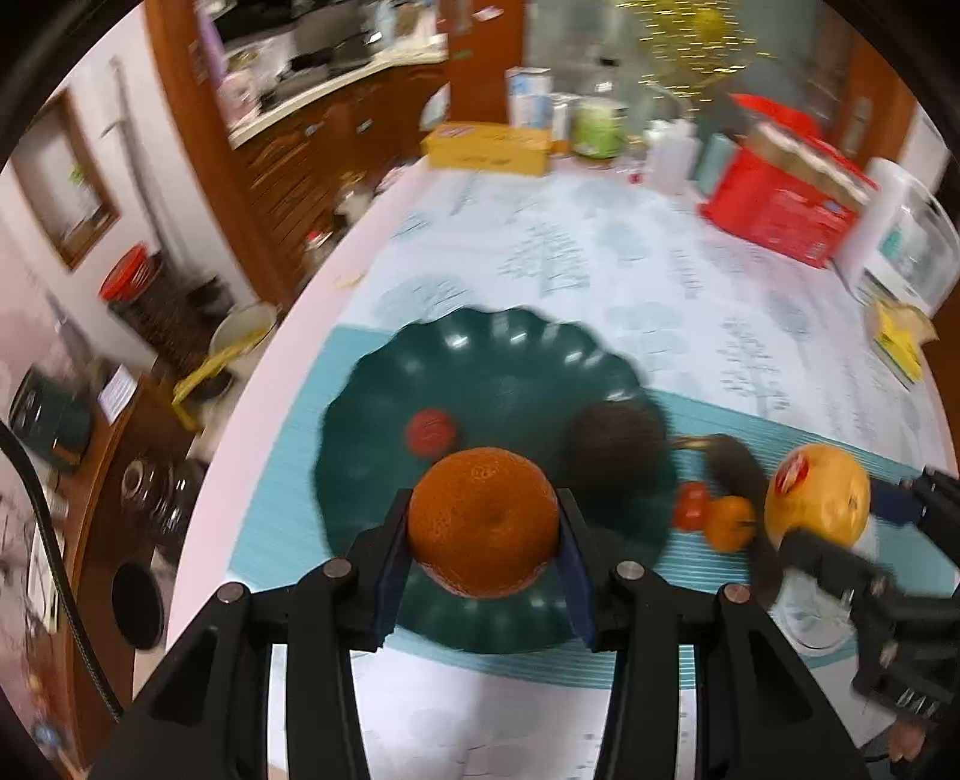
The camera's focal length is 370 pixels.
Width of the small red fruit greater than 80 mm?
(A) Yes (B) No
(B)
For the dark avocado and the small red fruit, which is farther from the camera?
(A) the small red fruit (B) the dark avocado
(A)
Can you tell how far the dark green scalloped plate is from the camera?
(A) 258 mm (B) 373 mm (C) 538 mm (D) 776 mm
(A)
